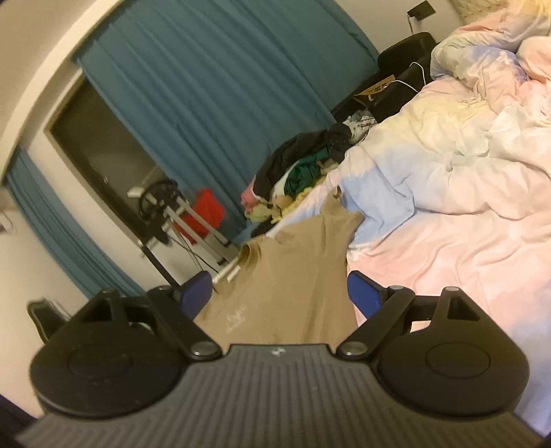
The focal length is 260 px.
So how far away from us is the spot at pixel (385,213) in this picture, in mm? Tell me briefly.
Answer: The camera sees the spot at pixel (385,213) at a depth of 455 millimetres.
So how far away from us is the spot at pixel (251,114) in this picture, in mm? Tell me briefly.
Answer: The camera sees the spot at pixel (251,114) at a depth of 1646 millimetres.
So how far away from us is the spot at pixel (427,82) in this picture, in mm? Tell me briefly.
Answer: The camera sees the spot at pixel (427,82) at a depth of 995 millimetres.
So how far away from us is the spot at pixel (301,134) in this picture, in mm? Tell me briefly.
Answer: The camera sees the spot at pixel (301,134) at a depth of 1353 millimetres.
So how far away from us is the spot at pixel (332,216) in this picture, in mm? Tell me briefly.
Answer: The camera sees the spot at pixel (332,216) at a depth of 539 millimetres.
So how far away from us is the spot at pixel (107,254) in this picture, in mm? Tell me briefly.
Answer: The camera sees the spot at pixel (107,254) at a depth of 1810 millimetres.
